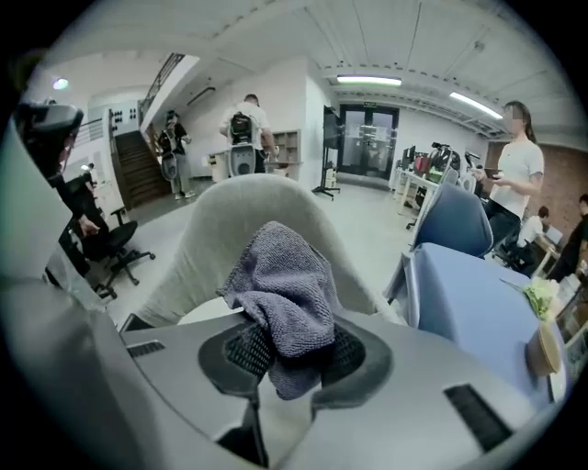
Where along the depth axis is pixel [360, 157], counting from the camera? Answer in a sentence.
Pixel [360, 157] is at a depth of 14.1 feet.
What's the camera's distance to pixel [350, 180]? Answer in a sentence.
The range from the camera to pixel [350, 180] is 15.6 feet.
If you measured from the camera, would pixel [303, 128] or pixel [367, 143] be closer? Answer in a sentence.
Looking at pixel [303, 128] and pixel [367, 143], what sits nearer the lens is pixel [303, 128].
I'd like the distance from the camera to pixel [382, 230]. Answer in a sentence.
Seen from the camera, pixel [382, 230] lies at a depth of 5.9 feet.
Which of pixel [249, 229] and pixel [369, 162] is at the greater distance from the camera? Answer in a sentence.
Of pixel [249, 229] and pixel [369, 162], the camera is farther from pixel [369, 162].
